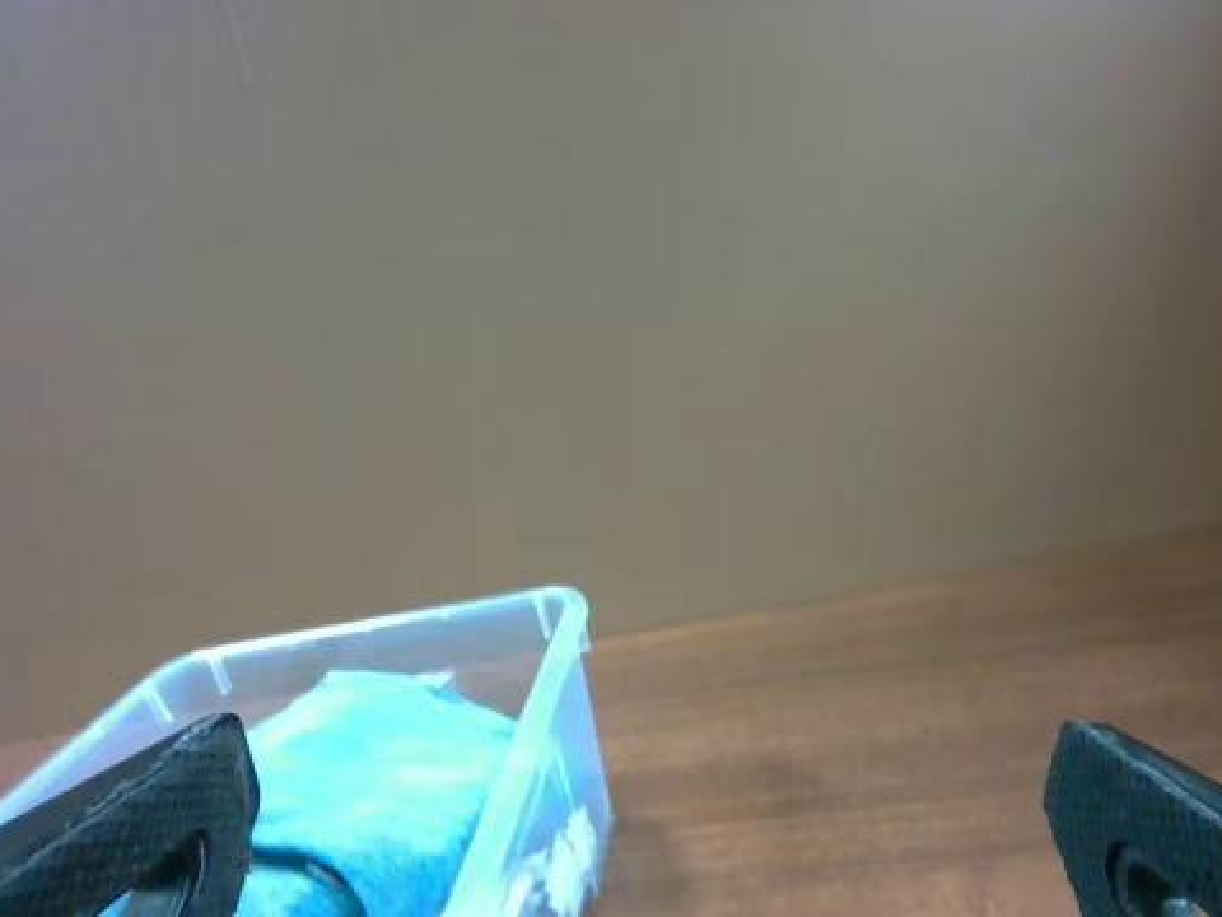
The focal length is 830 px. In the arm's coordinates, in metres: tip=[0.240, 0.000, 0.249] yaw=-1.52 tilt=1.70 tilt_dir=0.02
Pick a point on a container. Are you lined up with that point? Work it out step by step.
Container: at (543, 739)
Going straight down, the gripper lands: below the image
Error right in the image ≈ -0.088 m
Error up in the image ≈ 0.207 m
Image right, in the arm's axes = (cos(yaw), sin(yaw)) = (cos(-1.52), sin(-1.52)) = (0.051, -0.999)
Image up, in the arm's axes = (-sin(yaw), cos(yaw)) = (0.999, 0.051)
Move = error right × image right + error up × image up = -0.088 × (0.051, -0.999) + 0.207 × (0.999, 0.051) = (0.202, 0.098) m
Goal = tip + move = (0.240, 0.000) + (0.202, 0.098) = (0.442, 0.098) m
Distance to move = √(0.202² + 0.098²) = 0.225 m
Lined up (within 0.02 m)? 0.225 ≥ 0.02, so no
